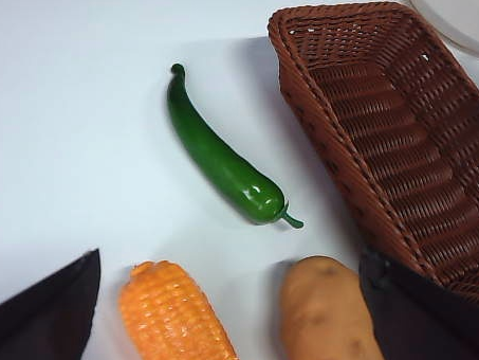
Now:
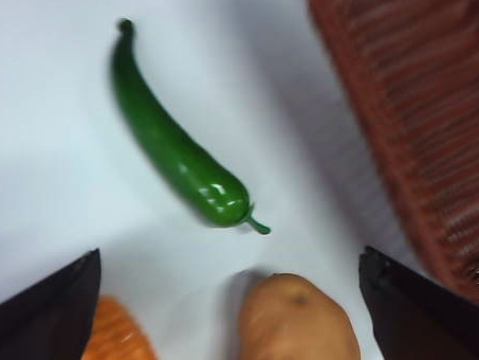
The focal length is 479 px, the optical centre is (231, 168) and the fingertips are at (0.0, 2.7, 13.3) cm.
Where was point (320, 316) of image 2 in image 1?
[346, 282]
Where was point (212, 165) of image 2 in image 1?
[251, 171]
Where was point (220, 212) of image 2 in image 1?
[260, 209]
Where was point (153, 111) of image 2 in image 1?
[201, 130]
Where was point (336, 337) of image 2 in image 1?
[361, 299]
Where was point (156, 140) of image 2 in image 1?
[204, 151]
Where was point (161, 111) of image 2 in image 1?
[208, 129]
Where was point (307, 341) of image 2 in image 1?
[335, 300]
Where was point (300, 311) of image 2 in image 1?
[329, 279]
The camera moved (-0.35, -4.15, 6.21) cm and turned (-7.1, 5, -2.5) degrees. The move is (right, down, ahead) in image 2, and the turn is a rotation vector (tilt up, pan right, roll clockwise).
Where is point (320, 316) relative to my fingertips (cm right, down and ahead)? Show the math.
In image 1: (346, 282)
Lens distortion: small
Without the rotation = (346, 282) rotated by (7.1, -5, 2.5) degrees = (297, 223)
Disparity in y = 223 - 316 = -93 px
Pixels from centre = 223 - 168 = 55 px
Depth = (focal length * move down - pixels from centre * move ahead) / disparity = (479 * (-4.15) - 55 * 6.21) / (-93) = (-1987.85 - 341.55) / (-93) = -2329.4 / (-93) = 25.0 cm
Right of the camera = (x - centre x) * depth / focal length = (320 - 231) * 25.0 / 479 = 4.6 cm
Down from the camera = (y - centre y) * depth / focal length = (316 - 168) * 25.0 / 479 = 7.7 cm
From the fingertips = (right, down, depth) - fingertips = (4.6, 7.7, 25.0) - (0.0, 2.7, 13.3) = (4.6, 5.0, 11.7) cm
Between the fingers? no
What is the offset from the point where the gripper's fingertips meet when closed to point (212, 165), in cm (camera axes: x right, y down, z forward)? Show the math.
In image 1: (251, 171)
Lens distortion: small
Without the rotation = (251, 171) rotated by (7.1, -5, 2.5) degrees = (210, 111)
Disparity in y = 111 - 165 = -54 px
Pixels from centre = 111 - 168 = -57 px
Depth = (focal length * move down - pixels from centre * move ahead) / disparity = (479 * (-4.15) - (-57) * 6.21) / (-54) = (-1987.85 - (-353.97)) / (-54) = -1633.88 / (-54) = 30.3 cm
Right of the camera = (x - centre x) * depth / focal length = (212 - 231) * 30.3 / 479 = -1.2 cm
Down from the camera = (y - centre y) * depth / focal length = (165 - 168) * 30.3 / 479 = -0.2 cm
From the fingertips = (right, down, depth) - fingertips = (-1.2, -0.2, 30.3) - (0.0, 2.7, 13.3) = (-1.2, -2.9, 17.0) cm
Between the fingers? no
